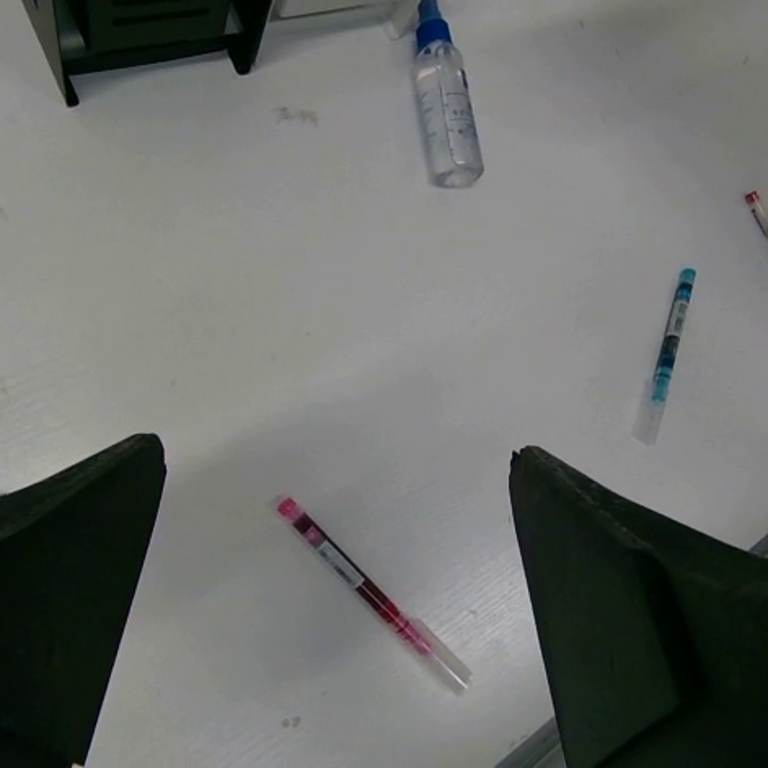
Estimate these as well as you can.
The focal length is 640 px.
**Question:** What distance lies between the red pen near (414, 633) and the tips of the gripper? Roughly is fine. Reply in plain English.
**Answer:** The Euclidean distance from the gripper fingertips to the red pen near (414, 633) is 228 mm.

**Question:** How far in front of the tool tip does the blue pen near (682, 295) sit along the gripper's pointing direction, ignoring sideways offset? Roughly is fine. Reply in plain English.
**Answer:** The approach depth from the fingertips to the blue pen near (682, 295) is about 261 mm.

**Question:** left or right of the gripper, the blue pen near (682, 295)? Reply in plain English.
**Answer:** Relative to the gripper, the blue pen near (682, 295) is on the right.

